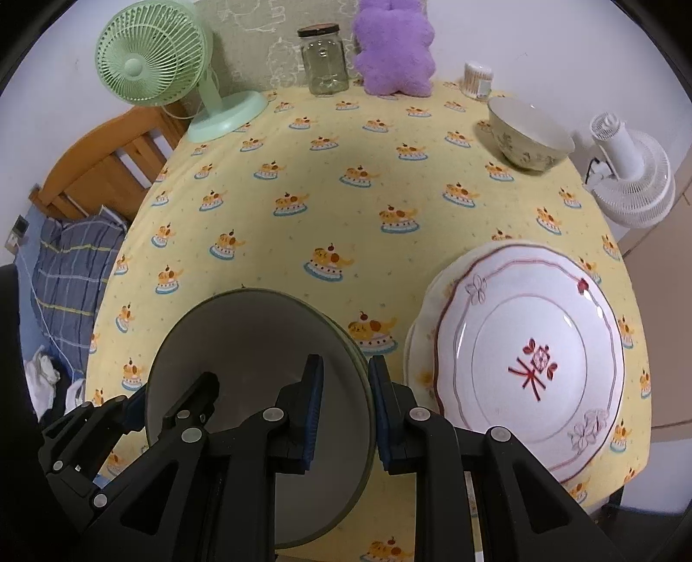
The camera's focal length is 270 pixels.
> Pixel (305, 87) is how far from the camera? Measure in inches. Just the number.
16.2
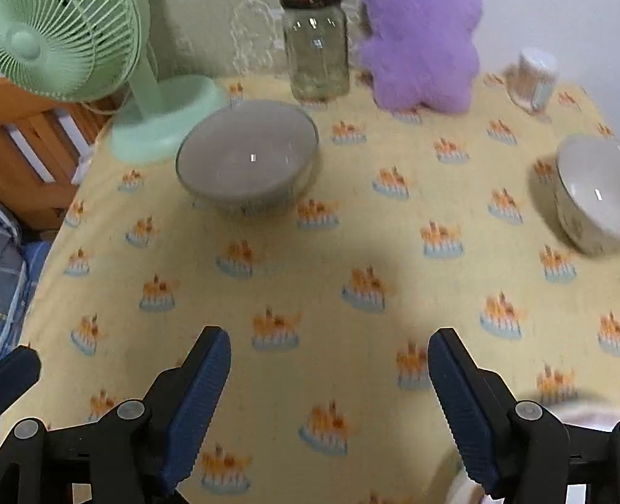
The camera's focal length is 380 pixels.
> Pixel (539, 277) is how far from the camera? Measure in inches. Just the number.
11.5
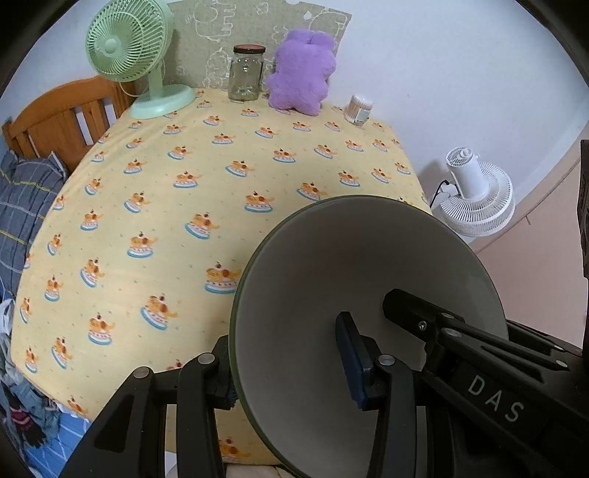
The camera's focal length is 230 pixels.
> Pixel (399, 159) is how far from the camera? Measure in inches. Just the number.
17.5
